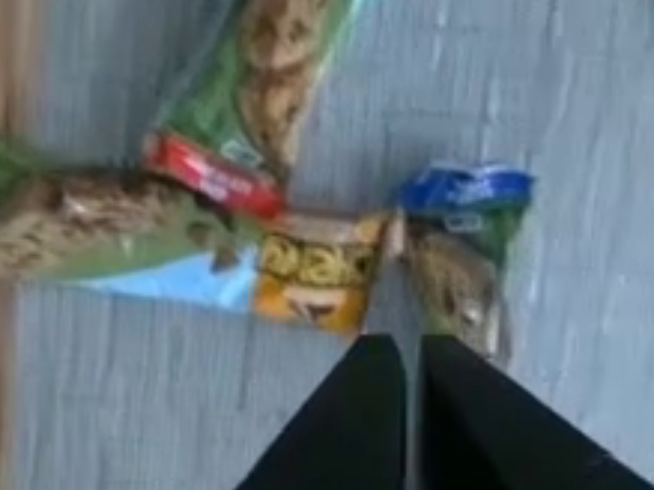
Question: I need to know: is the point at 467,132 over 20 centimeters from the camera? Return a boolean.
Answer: True

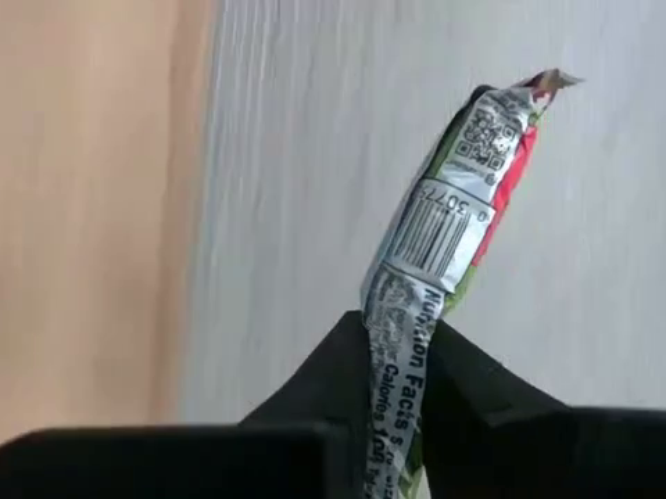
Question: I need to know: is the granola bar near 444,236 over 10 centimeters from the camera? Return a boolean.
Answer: False

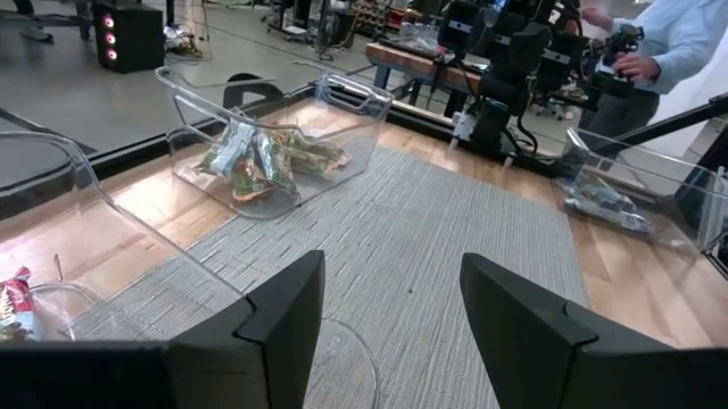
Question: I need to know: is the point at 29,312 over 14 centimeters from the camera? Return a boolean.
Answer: True

